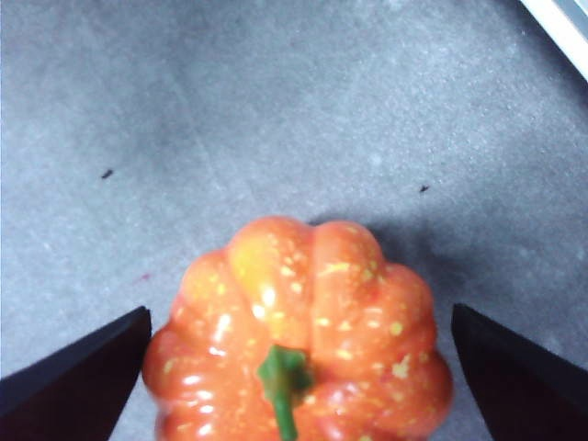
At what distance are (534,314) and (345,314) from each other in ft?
0.294

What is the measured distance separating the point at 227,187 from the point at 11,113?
9.1cm

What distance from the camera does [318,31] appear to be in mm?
166

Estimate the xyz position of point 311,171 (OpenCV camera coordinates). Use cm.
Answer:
(0.4, -1.8, 15.8)

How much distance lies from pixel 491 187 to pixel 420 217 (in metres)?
0.029

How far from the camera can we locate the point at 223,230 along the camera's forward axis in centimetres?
15.5

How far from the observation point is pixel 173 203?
0.515ft

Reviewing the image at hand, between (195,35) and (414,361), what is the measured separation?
0.477 ft

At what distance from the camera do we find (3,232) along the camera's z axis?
0.514 ft

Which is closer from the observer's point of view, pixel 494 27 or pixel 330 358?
pixel 330 358

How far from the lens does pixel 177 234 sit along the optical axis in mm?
155

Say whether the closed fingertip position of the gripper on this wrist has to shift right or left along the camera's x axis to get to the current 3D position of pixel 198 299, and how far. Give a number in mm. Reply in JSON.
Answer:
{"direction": "left", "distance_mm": 26}

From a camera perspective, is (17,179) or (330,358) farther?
(17,179)

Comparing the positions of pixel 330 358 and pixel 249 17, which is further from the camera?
pixel 249 17

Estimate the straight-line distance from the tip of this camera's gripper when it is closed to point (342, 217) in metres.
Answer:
0.046

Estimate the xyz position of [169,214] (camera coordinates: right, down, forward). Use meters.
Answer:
(-0.050, -0.002, 0.156)

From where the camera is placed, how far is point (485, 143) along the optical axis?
0.158 m

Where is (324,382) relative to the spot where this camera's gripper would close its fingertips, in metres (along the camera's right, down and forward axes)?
(0.004, 0.008, -0.028)

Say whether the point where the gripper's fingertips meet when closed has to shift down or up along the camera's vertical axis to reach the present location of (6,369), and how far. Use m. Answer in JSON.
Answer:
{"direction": "down", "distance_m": 0.025}

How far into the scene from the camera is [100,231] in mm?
156

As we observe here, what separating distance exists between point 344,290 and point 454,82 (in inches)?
4.20

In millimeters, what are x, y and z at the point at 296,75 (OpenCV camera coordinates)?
(-2, -57, 164)

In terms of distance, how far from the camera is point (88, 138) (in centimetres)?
16.2

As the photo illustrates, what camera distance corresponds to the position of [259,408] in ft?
0.310

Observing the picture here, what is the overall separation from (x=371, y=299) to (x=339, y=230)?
20mm
